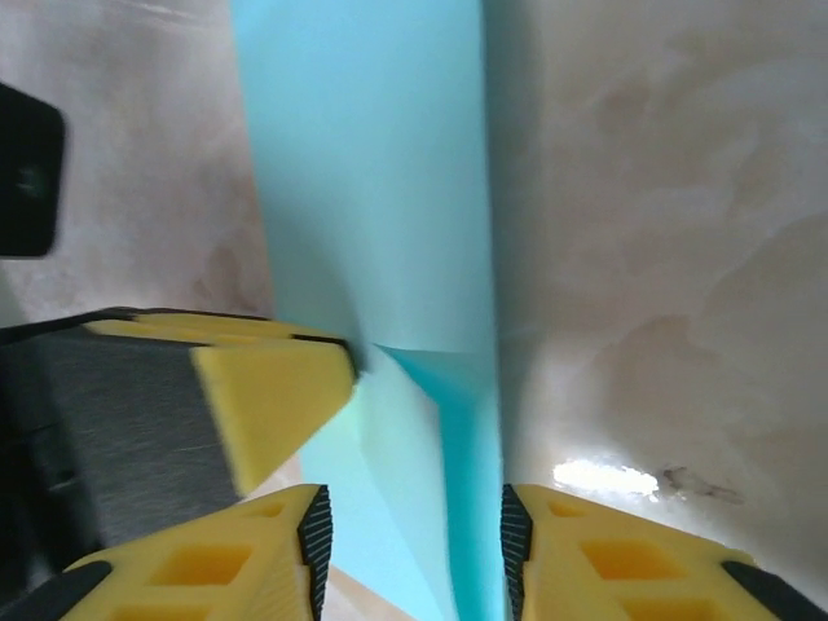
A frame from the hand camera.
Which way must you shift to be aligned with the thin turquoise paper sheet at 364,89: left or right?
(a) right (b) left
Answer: b
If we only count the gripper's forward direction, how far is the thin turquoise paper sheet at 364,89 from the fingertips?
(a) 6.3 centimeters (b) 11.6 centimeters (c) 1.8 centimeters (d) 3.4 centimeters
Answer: a
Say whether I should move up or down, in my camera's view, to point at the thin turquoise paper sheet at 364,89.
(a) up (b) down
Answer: a
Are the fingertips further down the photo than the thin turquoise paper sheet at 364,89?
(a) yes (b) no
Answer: a
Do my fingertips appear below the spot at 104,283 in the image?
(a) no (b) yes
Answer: b
